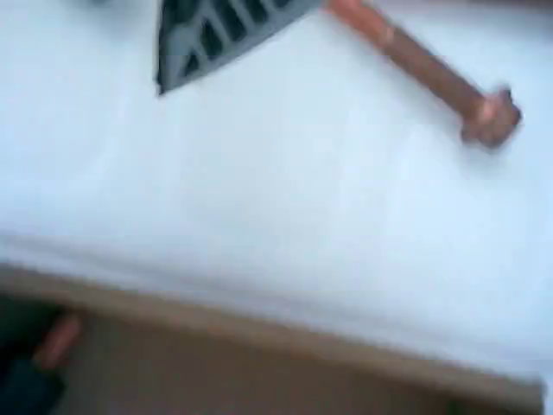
Q1. What distance is pixel 410,118 from the camera at?
A1. 24.0 centimetres

Q2. the depth at pixel 62,172?
A2. 26.8 centimetres

Q3. What is the distance between pixel 62,172 and pixel 410,118, measured point to point?
A3. 23.1 centimetres

Q4. Camera-to-pixel 351,178 range?
A4. 24.4 centimetres

